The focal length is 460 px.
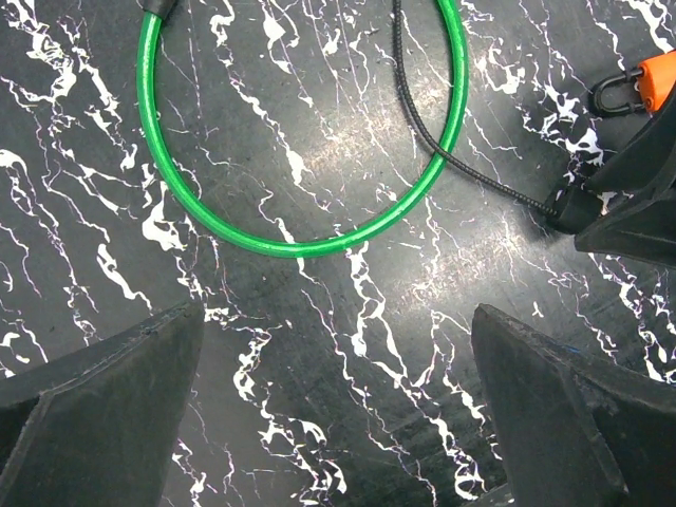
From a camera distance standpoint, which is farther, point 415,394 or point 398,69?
point 415,394

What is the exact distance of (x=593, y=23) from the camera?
0.38 meters

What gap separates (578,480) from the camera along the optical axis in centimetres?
8.2

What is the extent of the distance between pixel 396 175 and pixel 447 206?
0.166 ft

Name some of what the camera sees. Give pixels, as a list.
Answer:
- thin black ribbed cord (417, 121)

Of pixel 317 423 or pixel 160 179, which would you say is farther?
pixel 317 423

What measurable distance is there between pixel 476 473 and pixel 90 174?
0.43 metres

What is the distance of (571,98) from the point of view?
1.250ft

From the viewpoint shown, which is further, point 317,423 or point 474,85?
point 317,423

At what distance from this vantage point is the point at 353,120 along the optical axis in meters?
0.38

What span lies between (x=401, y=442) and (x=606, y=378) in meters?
0.36

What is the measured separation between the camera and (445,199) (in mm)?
387

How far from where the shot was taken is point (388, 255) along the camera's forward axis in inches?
15.39

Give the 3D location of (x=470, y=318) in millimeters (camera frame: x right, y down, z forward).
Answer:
(117, 57, 400)

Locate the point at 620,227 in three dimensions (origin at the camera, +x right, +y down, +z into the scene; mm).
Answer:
(195, -18, 311)

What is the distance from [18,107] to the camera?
36.8cm

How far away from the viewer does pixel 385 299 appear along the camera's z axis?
39.5 centimetres

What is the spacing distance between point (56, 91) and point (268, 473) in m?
0.37
